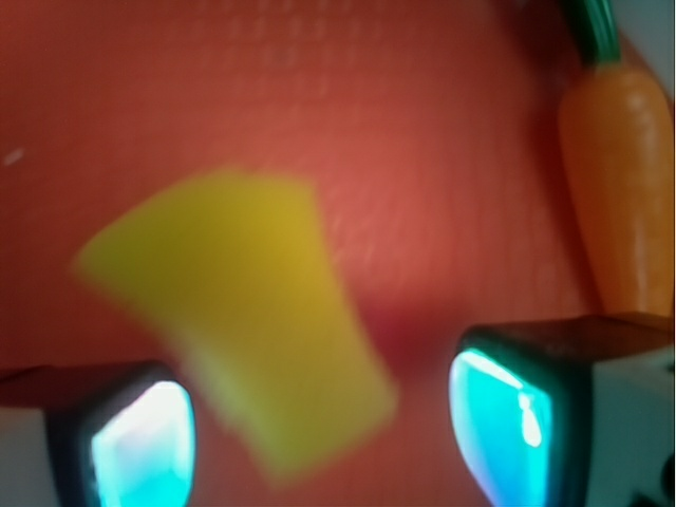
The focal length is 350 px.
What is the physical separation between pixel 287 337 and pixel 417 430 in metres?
0.049

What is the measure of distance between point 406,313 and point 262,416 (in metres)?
0.051

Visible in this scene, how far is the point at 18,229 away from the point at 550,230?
15.9 centimetres

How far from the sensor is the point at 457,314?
0.341 feet

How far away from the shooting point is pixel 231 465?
9.8 centimetres

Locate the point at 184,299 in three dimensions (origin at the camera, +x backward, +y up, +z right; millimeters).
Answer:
(-97, -11, -38)

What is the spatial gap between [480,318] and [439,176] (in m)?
0.044

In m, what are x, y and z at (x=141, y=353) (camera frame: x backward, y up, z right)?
(-0.096, -0.027, -0.050)

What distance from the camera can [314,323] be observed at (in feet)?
0.330

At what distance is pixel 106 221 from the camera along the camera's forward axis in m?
0.095

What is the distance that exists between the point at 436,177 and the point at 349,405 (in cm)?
7.2

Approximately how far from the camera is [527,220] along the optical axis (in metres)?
0.106

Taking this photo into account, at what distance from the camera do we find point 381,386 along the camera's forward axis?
0.336 ft

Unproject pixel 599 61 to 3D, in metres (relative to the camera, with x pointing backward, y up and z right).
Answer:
(-0.091, 0.057, 0.081)

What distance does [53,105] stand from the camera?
9.3 centimetres

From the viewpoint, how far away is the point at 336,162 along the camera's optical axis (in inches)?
3.96

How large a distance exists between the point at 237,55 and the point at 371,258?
2.77 inches

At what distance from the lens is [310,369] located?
0.330 feet
